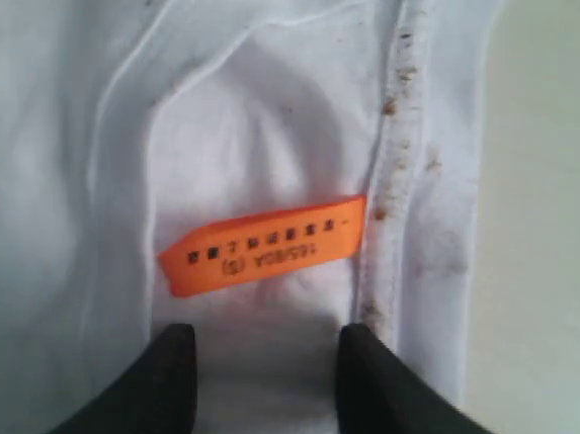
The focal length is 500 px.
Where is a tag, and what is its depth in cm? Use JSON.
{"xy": [261, 245], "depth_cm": 11.4}
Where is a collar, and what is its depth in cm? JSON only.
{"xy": [393, 182], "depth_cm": 12.3}
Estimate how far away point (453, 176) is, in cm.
12.4
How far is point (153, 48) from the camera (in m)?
0.112
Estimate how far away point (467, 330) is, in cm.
12.6
